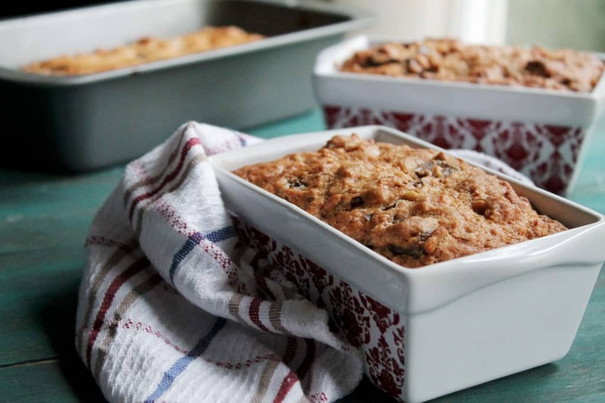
**Question:** Distance from camera to the baked bread loaf at (x=403, y=200): does it exceed 20 cm? (Y/N)
**Answer:** Y

**Question:** The white striped dish towel at (x=197, y=295) — depth?
**Answer:** ~52.0 cm

**Question:** What's the as-the-crow-flies distance from the white striped dish towel at (x=197, y=295) to the baked bread loaf at (x=403, y=200)?
**Answer:** ~9.2 cm

**Question:** Find the real distance, not the image one, between the spot at pixel (x=559, y=63) and the spot at pixel (x=589, y=224).
**Answer:** ~23.0 cm

**Question:** distance from camera to the spot at pixel (x=188, y=249)?
**Answer:** ~53.0 cm

**Question:** What depth does the camera see the spot at pixel (x=36, y=119) at?
**Answer:** ~70.5 cm

**Question:** Say the depth of the spot at pixel (x=589, y=224).
**Answer:** ~48.8 cm

